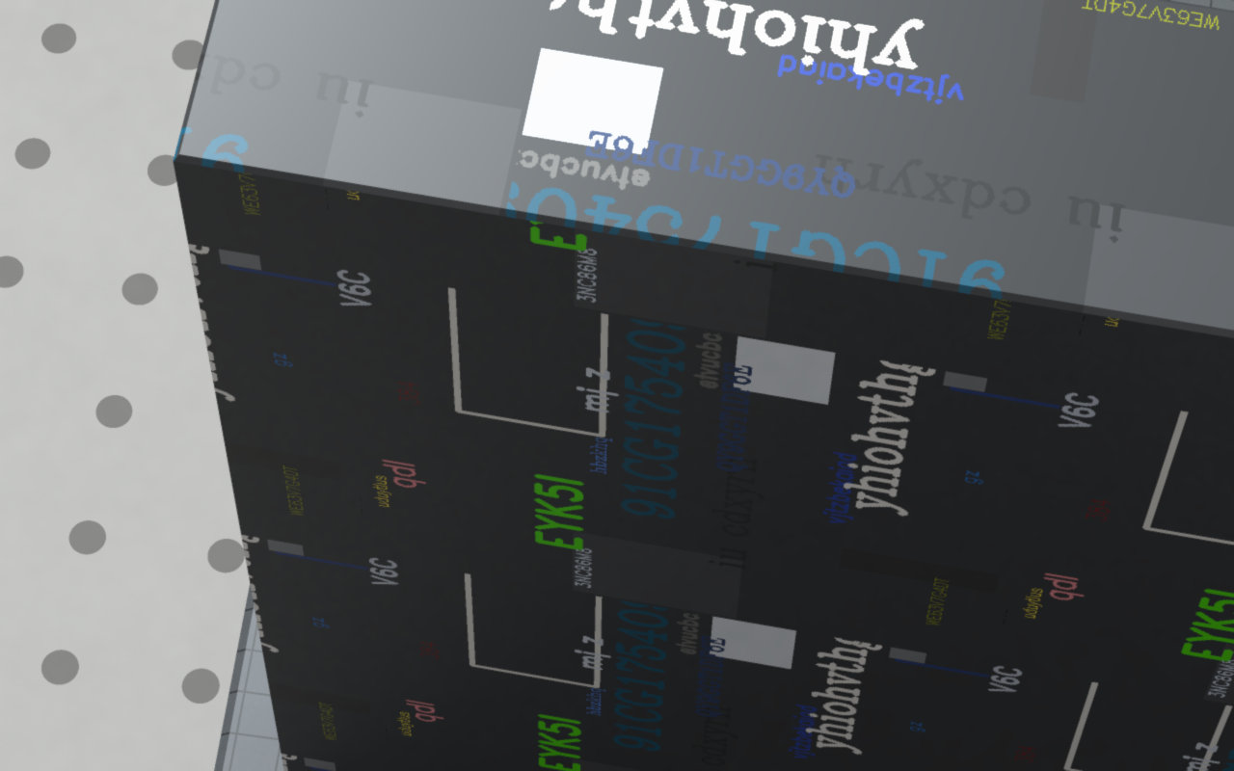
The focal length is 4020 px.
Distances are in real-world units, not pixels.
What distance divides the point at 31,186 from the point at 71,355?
3.33 inches

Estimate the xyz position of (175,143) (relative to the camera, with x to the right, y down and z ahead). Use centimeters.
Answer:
(-19.3, -10.6, 176.3)

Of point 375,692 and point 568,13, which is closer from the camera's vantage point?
point 568,13

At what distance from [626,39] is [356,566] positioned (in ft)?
0.474

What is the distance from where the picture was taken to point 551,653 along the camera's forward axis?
695 mm

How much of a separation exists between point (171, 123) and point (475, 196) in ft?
4.039

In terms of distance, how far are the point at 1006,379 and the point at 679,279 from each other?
0.049 m

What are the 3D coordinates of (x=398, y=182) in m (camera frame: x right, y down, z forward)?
(-0.030, -0.028, 0.552)

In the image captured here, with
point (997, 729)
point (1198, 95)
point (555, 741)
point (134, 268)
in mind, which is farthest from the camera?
point (134, 268)

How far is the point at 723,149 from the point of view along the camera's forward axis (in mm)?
555

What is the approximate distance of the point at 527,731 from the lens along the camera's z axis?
0.732 m

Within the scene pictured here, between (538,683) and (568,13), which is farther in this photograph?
(538,683)

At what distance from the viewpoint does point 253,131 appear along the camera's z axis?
21.88 inches

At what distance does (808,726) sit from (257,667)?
0.161m

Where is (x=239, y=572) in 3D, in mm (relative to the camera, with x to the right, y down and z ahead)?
(-157, 78, 1675)

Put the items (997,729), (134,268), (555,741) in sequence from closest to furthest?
(997,729), (555,741), (134,268)

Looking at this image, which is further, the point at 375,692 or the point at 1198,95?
the point at 375,692

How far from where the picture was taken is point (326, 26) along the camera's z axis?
56.3cm

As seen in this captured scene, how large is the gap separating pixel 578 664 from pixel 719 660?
0.028 meters

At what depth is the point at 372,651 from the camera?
0.710m

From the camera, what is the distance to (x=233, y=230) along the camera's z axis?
57.0 centimetres

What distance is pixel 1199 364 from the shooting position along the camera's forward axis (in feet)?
1.816

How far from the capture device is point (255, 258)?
0.577 m
